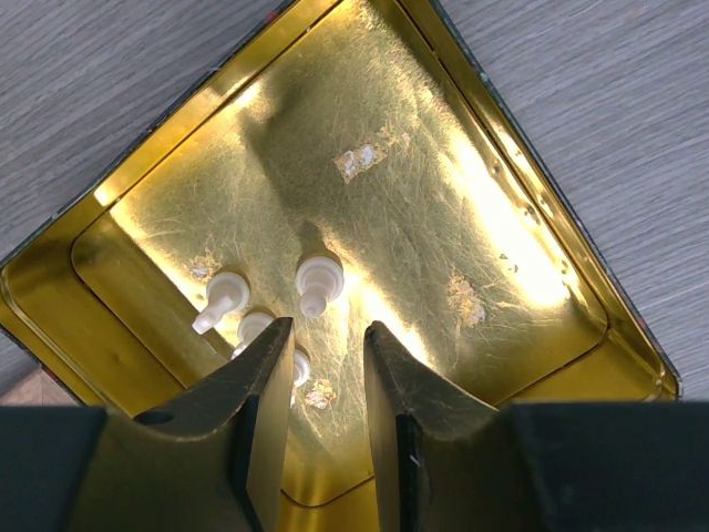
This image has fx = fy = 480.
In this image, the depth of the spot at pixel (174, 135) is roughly 17.5cm.
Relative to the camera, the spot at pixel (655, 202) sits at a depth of 19.0cm.
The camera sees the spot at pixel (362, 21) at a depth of 17.0cm.
